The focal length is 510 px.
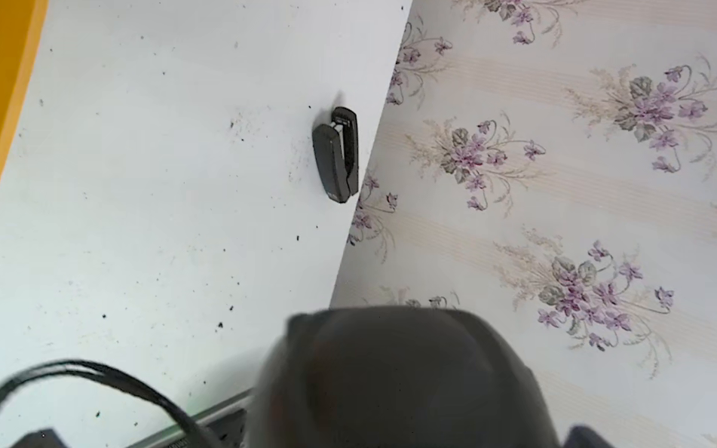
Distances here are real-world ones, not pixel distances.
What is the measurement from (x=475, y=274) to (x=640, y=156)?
0.785 ft

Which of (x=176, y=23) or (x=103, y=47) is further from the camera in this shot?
(x=176, y=23)

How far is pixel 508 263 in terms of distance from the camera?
698 mm

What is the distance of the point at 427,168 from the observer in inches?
29.09

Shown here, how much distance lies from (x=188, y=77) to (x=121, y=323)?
0.186 m

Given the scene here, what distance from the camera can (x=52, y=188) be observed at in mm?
300

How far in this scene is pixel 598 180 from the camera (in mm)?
643

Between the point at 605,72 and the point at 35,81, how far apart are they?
2.002 feet

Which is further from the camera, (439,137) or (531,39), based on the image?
(439,137)

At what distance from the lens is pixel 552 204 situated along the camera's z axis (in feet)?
2.189

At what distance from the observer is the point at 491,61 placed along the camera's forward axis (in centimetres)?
68.8

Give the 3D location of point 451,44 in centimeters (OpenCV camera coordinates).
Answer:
(12.9, -23.9, 71.2)

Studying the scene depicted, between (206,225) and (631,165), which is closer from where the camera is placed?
(206,225)

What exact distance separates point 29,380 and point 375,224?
519mm

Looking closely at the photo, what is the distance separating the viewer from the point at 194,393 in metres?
0.505

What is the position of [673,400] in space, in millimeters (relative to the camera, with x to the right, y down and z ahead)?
(347, 179, 625)

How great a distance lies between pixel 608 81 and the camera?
629 millimetres
